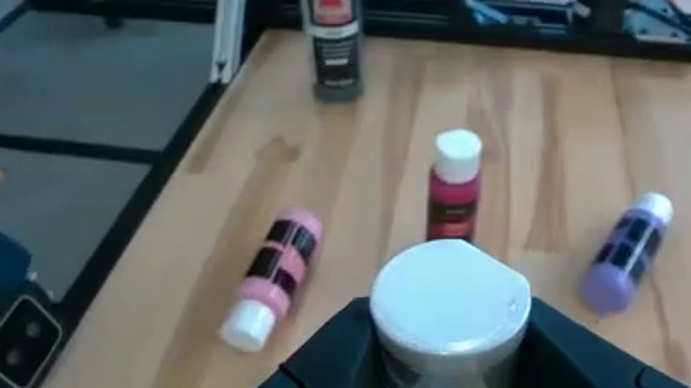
> Compute the norm of the vector from the pink bottle near (276, 272) to the purple bottle near (625, 255).
0.223 meters
> check: width of the pink bottle near (276, 272) < 0.017 meters?
No
> How long is the pink bottle near (276, 272) please?
0.102 meters
> Does the purple bottle near (625, 255) stretch wider than 0.05 meters?
No
> What's the depth to the pink bottle near (276, 272)?
0.349 meters
> What is the distance between the camera and the purple bottle near (625, 255)?
0.358 meters
> I need the actual distance from the red bottle near (454, 175) to the blue paint bottle near (450, 298), not the on-screen one.
0.244 meters
